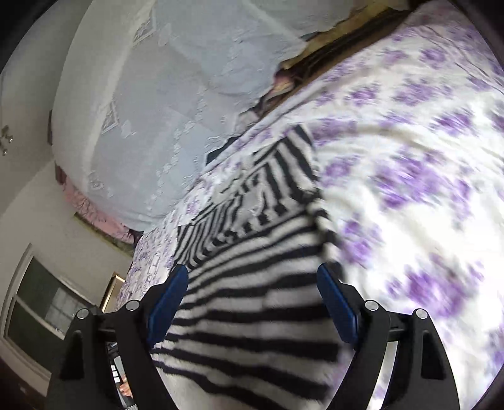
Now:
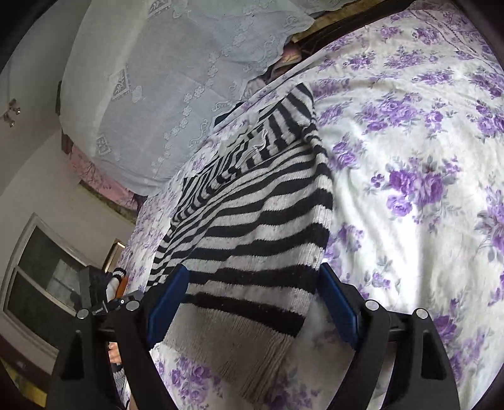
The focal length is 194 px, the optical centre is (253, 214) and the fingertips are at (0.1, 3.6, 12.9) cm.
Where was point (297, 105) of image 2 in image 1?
[296, 156]
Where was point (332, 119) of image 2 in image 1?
[338, 179]
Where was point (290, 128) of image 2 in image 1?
[290, 190]
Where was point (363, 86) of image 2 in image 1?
[372, 133]
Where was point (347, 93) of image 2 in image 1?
[355, 142]
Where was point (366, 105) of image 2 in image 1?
[380, 164]
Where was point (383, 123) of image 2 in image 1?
[404, 197]
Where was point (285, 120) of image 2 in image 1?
[284, 176]
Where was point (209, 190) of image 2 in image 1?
[204, 251]
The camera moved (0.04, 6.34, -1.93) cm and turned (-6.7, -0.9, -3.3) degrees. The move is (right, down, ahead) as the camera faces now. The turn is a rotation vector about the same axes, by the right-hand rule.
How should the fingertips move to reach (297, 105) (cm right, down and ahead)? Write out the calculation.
Match in image 1: (296, 156)
Lens distortion: too large to triangulate
Depth: about 26.4 cm
Right of the camera: about 6.8 cm
Down from the camera: about -17.1 cm
Offset = (right, down, depth) - fingertips = (6.8, -17.1, 26.4) - (0.1, 3.6, 12.9) = (6.7, -20.7, 13.5) cm
Would the fingertips close on that exact spot? no
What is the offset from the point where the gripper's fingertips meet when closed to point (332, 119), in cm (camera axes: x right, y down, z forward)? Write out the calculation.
Match in image 1: (338, 179)
Lens distortion: too large to triangulate
Depth: about 20.4 cm
Right of the camera: about 9.6 cm
Down from the camera: about -11.7 cm
Offset = (right, down, depth) - fingertips = (9.6, -11.7, 20.4) - (0.1, 3.6, 12.9) = (9.5, -15.3, 7.5) cm
Would the fingertips close on that exact spot? no
